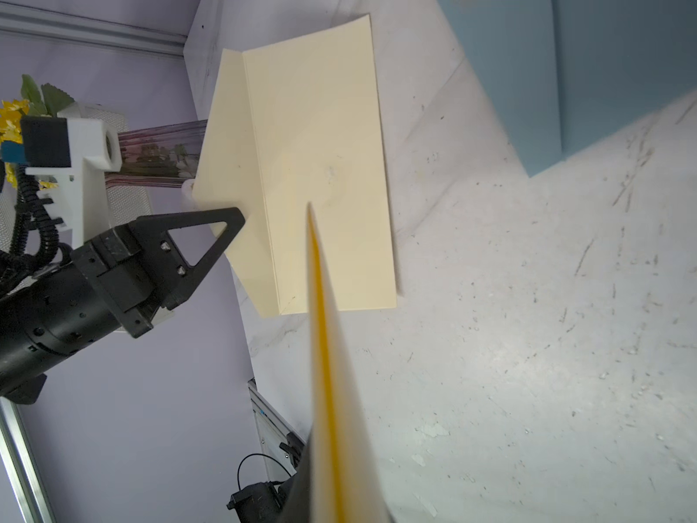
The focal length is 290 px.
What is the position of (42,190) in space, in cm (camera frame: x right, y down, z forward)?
(-21.2, -4.6, 19.0)

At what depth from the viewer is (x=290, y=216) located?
0.885ft

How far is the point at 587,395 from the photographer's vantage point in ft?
0.577

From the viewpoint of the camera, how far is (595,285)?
0.529 feet

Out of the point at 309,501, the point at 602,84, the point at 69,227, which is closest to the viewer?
the point at 309,501

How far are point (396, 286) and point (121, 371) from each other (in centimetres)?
59.6

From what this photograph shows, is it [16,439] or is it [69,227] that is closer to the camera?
[69,227]

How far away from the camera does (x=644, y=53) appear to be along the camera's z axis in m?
0.129

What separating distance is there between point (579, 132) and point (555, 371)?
0.127 metres

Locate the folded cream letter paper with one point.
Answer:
(327, 362)

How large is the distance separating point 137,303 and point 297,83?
20.2 centimetres

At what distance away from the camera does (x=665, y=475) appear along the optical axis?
15.9 centimetres

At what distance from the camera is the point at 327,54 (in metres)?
0.239

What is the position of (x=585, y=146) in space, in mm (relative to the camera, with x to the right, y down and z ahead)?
(116, -53, 150)

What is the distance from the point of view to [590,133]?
0.148 m

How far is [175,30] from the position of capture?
1.771 feet

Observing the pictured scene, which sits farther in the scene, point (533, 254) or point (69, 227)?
point (69, 227)

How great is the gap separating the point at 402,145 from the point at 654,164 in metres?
0.139

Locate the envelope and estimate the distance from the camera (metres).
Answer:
(318,158), 0.258 metres
